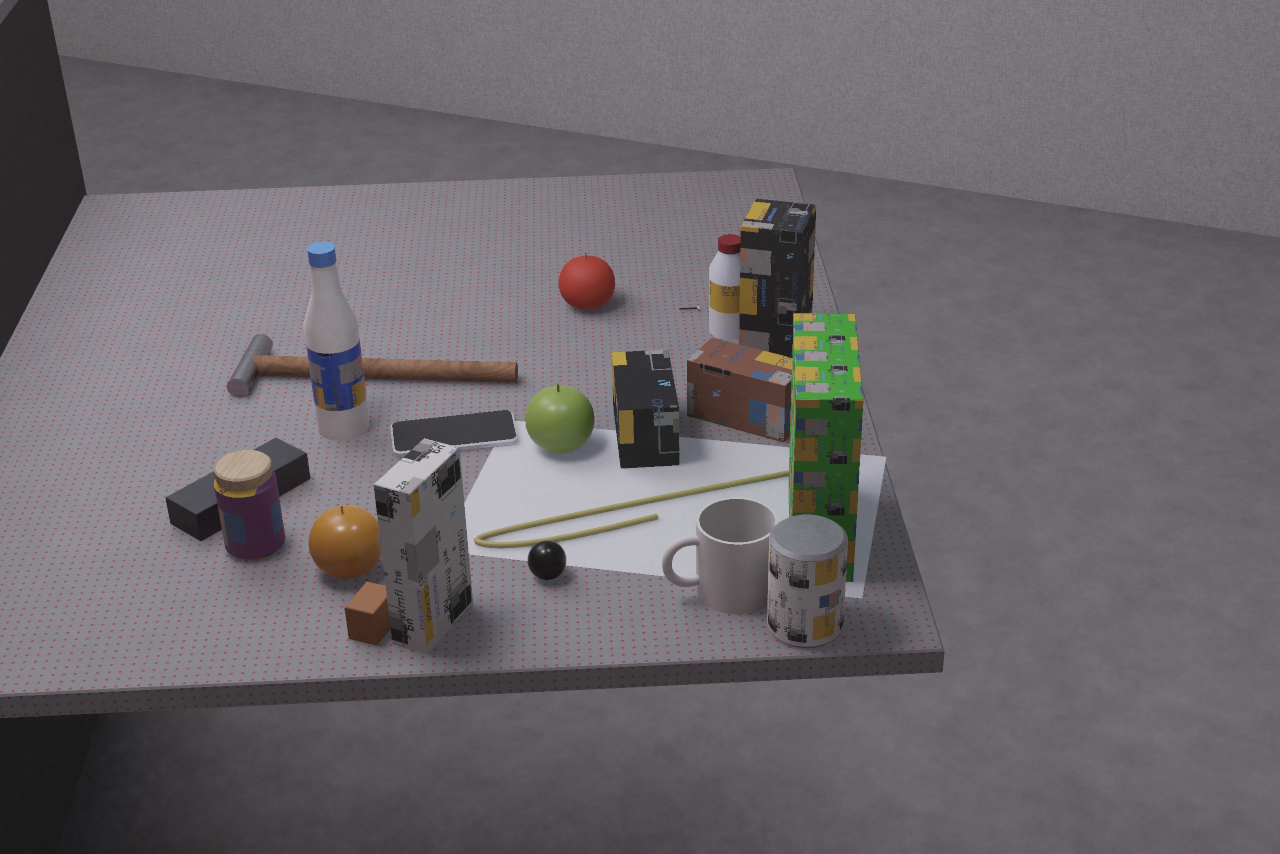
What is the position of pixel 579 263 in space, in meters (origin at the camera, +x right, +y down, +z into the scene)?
(-0.077, -0.209, 2.242)

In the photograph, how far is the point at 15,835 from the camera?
2.18 metres

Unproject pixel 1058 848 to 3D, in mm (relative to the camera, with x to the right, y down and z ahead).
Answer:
(550, 554, 2308)

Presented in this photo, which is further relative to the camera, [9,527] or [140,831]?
[140,831]

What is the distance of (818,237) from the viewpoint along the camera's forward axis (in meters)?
3.86

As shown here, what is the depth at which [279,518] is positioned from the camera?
1.82 metres

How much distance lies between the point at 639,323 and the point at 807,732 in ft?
2.20

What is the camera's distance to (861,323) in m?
3.53

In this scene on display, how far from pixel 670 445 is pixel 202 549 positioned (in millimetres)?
514

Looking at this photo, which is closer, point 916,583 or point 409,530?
point 409,530

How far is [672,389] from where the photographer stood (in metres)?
1.95

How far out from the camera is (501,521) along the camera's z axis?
6.148 feet

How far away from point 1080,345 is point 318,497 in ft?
6.42

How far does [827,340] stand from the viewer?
1.75m

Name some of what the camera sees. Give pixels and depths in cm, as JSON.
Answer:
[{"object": "box", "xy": [645, 409], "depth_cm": 191.7}, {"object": "jar", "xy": [249, 504], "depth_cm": 178.1}]

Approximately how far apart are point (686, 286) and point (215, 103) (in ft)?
8.70

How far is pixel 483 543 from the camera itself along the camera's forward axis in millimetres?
1831

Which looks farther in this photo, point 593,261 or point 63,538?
point 593,261
